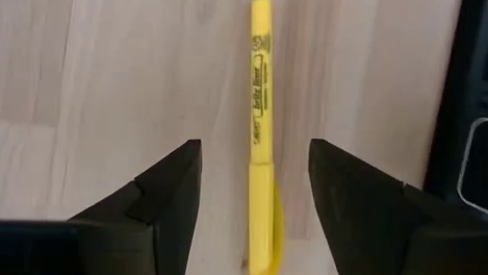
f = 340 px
1. Lateral shift needed to align the end effector with the marker located at (258, 134)? Give it in cm.
right: 1.0cm
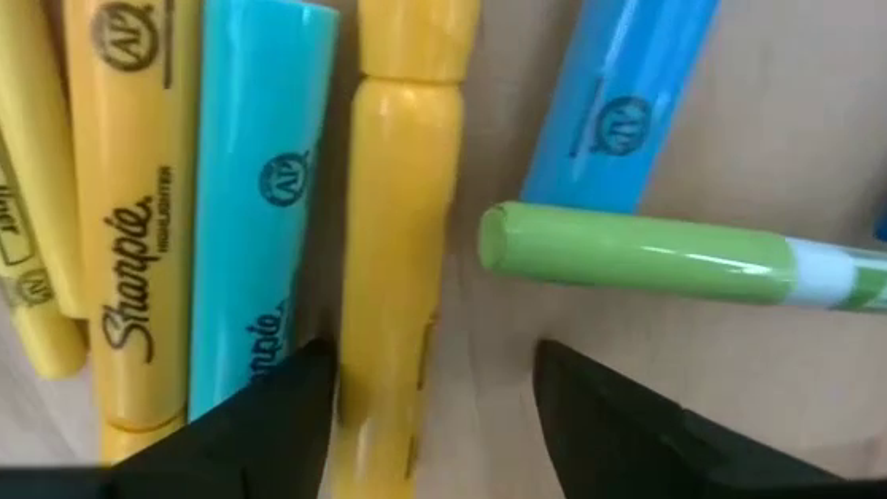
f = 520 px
2. Lateral shift needed to align the end effector with the yellow highlighter located at (391, 272)? Give it in cm.
left: 1.0cm
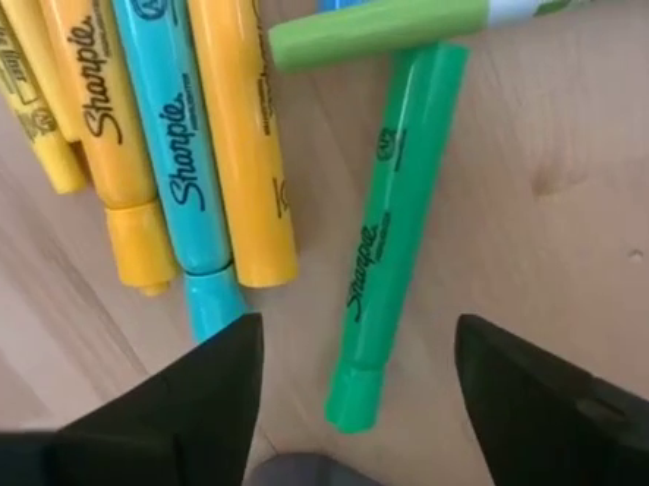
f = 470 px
3. Lateral shift needed to align the end effector with the green marker located at (387, 236)? Give it in cm.
right: 0.8cm
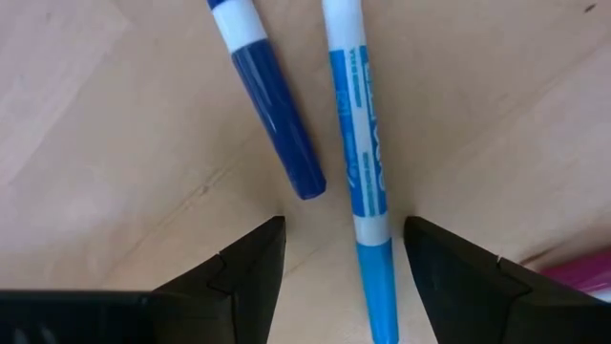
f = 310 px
4. Lateral shift needed to align the end effector with the light-blue marker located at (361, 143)? Give it in cm.
right: 0.5cm
